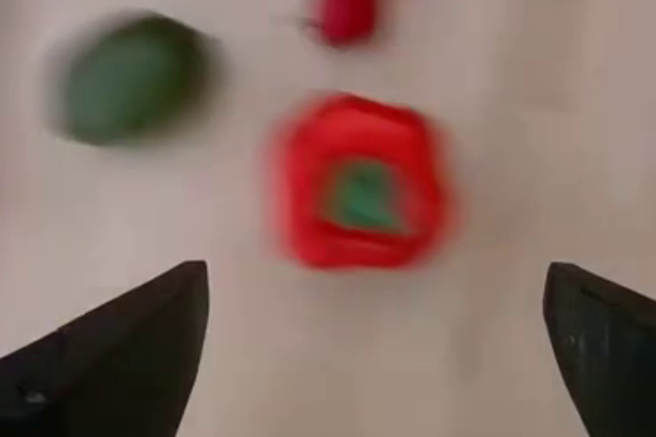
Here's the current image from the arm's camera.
1. Reading this photo left to right like a line of text, which comes first, the green avocado-like fruit at (x=135, y=82) or the red pepper at (x=358, y=147)?
The green avocado-like fruit.
2. With left and right reversed by mistake, which of the green avocado-like fruit at (x=135, y=82) or the red pepper at (x=358, y=147) would be picked as 'the one on the right'?
The green avocado-like fruit.
